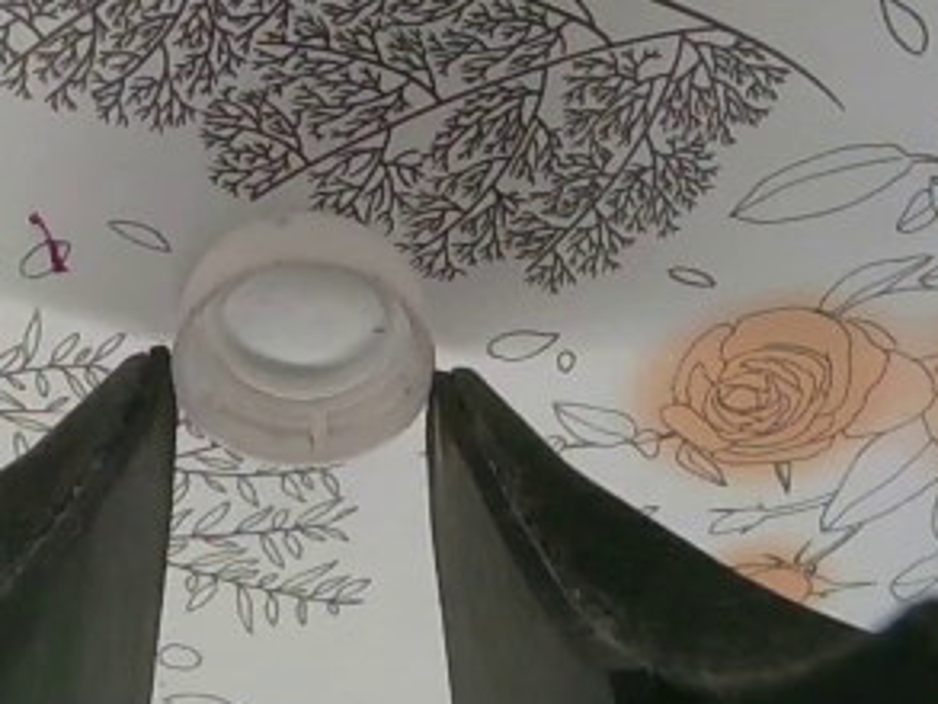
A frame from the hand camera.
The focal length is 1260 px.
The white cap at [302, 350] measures 31 mm across.
